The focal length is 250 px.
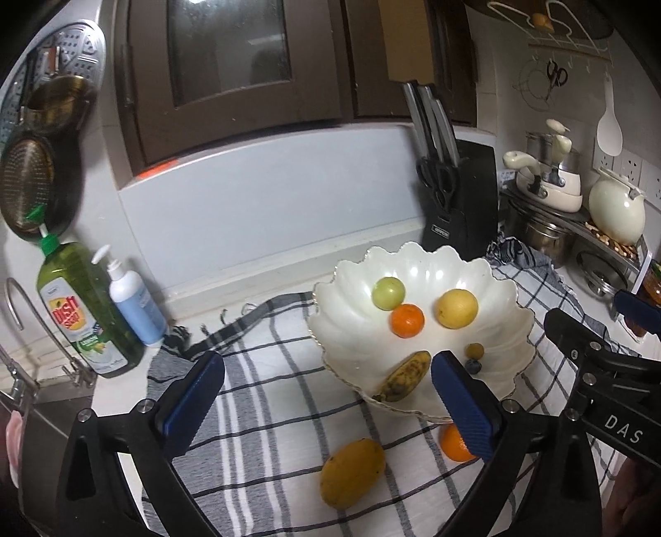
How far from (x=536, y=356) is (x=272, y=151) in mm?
489

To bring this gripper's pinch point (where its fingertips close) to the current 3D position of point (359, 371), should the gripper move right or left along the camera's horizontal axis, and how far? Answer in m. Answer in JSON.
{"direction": "right", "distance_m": 0.037}

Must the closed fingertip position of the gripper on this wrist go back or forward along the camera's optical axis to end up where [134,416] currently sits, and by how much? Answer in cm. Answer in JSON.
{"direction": "back", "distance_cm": 7.6}

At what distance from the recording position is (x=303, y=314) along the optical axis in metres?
0.38

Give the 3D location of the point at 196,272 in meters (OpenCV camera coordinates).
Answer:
(-0.221, -0.014, 0.390)

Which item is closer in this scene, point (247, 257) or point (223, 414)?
point (223, 414)

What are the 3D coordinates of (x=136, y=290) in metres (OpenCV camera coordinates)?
(-0.281, 0.015, 0.296)

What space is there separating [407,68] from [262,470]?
27.48 inches

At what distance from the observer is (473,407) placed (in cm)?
6.7

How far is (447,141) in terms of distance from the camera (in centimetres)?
29.5

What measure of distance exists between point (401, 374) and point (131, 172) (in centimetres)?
49.8

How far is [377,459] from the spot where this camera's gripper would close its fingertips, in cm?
14.2

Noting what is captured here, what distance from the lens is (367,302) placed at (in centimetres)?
37.2

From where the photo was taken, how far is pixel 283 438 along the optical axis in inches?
9.24

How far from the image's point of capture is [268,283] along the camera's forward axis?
1.423 feet

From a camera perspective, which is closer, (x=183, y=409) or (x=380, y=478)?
(x=183, y=409)

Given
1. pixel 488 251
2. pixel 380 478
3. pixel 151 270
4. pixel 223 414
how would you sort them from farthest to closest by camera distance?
pixel 488 251
pixel 151 270
pixel 223 414
pixel 380 478

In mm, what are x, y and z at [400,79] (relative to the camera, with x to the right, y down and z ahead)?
(147, -405, 380)

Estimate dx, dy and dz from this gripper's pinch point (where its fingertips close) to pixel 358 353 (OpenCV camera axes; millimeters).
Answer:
(38, 57, 178)

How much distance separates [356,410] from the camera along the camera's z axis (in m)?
0.26

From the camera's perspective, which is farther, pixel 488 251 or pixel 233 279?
pixel 488 251

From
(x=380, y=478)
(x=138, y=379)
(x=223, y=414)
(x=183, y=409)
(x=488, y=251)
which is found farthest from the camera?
(x=488, y=251)

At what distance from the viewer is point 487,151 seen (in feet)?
1.06

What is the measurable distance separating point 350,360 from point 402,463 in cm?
13.7

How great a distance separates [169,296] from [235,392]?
0.22m

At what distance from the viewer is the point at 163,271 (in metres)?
0.36

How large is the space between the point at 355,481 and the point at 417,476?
69 millimetres
